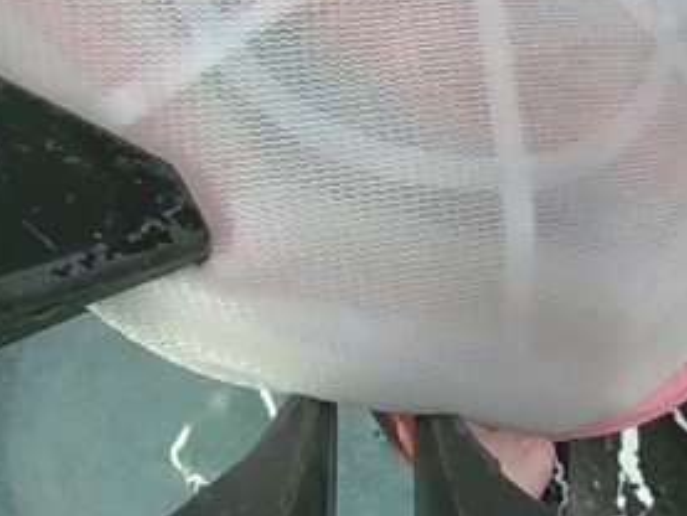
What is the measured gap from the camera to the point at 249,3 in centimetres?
12.3

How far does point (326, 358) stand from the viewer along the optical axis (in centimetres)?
13.4

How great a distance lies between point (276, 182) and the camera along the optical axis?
125 millimetres

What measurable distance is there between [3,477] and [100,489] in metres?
0.038

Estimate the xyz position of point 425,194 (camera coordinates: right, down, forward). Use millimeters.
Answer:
(11, -8, 131)

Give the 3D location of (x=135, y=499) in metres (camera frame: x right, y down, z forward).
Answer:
(-0.059, 0.069, 0.279)

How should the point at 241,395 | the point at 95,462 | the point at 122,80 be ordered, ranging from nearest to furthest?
the point at 122,80 → the point at 241,395 → the point at 95,462

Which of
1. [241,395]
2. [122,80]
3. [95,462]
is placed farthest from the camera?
[95,462]

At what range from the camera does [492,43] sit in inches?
5.14

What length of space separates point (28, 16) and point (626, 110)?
81 mm

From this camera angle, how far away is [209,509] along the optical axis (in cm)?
9.8

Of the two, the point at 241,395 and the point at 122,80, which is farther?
the point at 241,395

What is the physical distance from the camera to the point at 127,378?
11.15 inches

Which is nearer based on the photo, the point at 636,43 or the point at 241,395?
the point at 636,43

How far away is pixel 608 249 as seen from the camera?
5.53 inches

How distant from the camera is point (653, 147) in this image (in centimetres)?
14.0

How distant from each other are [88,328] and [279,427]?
17.7 cm

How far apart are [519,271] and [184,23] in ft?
0.183

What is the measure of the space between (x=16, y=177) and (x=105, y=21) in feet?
0.083

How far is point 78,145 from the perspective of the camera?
0.376 ft

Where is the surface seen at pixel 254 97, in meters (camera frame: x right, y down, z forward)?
(-0.011, -0.020, 0.124)

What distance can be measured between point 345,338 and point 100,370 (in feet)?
0.565
